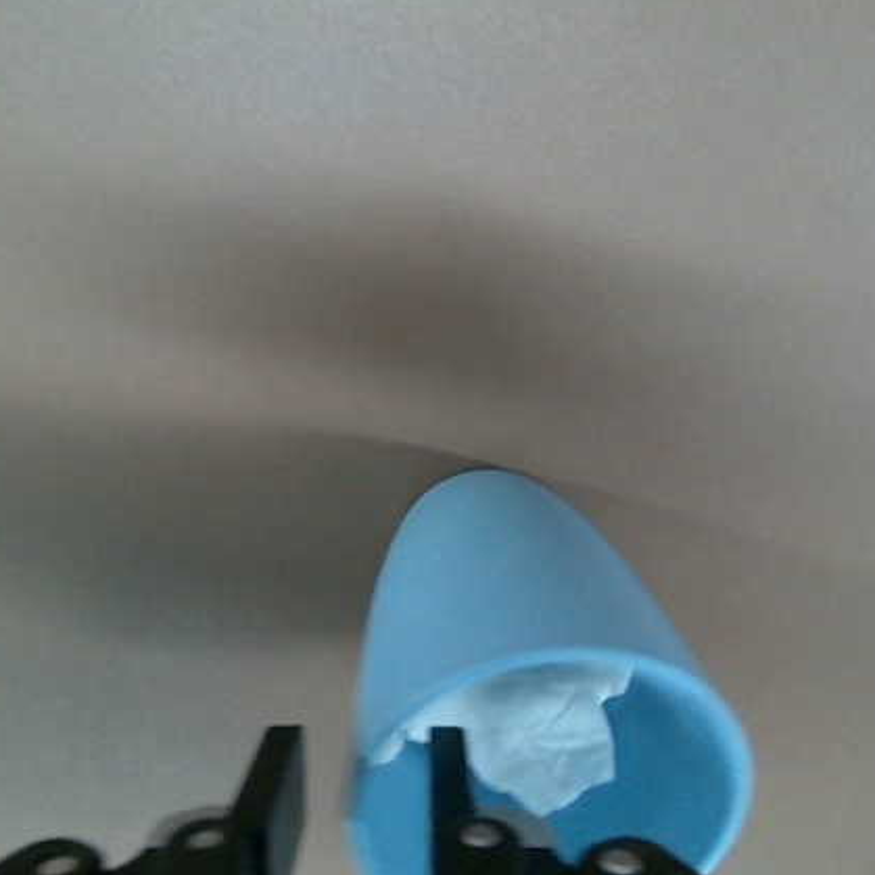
> Operator question: is the blue cup located at (498, 583) to the gripper's left in this view?
No.
> Along the viewing direction, how far away is the blue cup located at (498, 583)? A rough figure will do.
0.17m.
